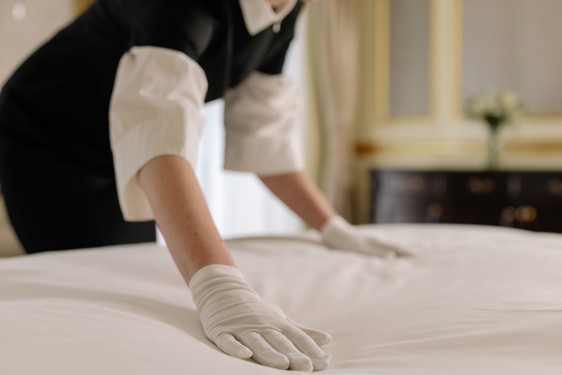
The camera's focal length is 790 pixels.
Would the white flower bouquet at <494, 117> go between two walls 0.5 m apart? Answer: yes
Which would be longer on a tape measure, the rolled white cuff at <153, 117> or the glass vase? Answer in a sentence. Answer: my pick is the rolled white cuff
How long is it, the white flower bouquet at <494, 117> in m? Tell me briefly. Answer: around 0.33 m
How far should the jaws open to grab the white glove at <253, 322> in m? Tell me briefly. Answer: Looks like 0.08 m.
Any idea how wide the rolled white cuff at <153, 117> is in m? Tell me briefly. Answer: Close to 0.15 m.
